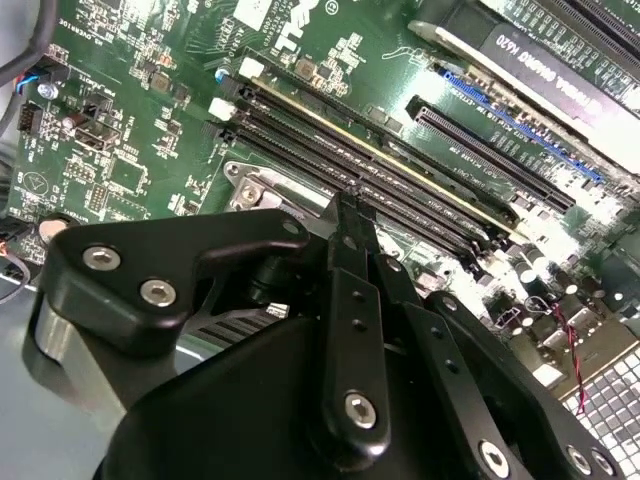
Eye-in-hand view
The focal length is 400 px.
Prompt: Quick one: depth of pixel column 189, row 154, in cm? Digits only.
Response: 18.8

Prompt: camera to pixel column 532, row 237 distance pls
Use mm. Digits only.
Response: 206

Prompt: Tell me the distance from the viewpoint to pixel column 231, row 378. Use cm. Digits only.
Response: 6.8

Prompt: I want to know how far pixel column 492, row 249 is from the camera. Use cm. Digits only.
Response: 19.6

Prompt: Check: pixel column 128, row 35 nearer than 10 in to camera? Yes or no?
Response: yes

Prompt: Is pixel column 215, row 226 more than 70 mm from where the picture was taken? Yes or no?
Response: yes

